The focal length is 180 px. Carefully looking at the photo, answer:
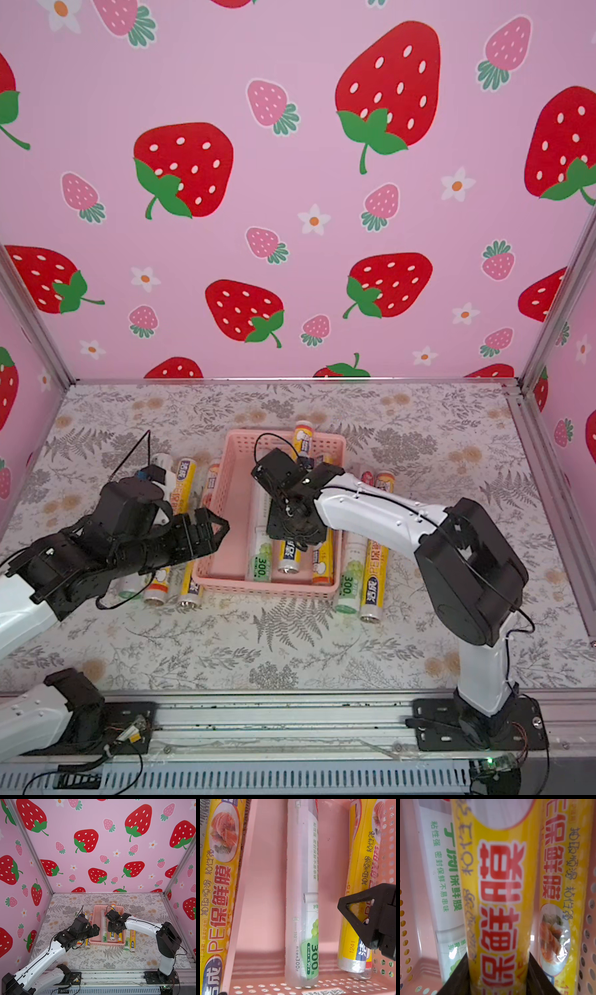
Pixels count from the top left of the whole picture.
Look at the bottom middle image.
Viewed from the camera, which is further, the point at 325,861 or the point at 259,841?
the point at 325,861

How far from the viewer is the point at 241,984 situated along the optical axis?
22.6 cm

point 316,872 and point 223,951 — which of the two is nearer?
point 223,951

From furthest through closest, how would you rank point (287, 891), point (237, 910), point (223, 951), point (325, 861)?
1. point (325, 861)
2. point (287, 891)
3. point (223, 951)
4. point (237, 910)

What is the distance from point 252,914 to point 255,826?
0.398ft

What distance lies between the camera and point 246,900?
255 millimetres

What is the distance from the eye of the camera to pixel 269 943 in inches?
10.32

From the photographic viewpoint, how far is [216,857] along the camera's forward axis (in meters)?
0.213

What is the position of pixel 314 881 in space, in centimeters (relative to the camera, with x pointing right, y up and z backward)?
(2.5, 2.0, -25.5)

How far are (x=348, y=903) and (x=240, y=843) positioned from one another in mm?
155

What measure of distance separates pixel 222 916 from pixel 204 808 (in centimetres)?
13.9

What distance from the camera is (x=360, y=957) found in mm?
232

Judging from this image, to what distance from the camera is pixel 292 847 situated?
0.846 ft

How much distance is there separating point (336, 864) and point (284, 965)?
0.608 feet

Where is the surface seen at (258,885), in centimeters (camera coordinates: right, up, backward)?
(-5.5, 1.6, -26.4)

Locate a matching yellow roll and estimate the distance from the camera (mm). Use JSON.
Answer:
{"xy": [221, 870], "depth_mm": 213}

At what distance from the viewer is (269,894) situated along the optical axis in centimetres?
26.9

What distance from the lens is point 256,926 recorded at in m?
0.257
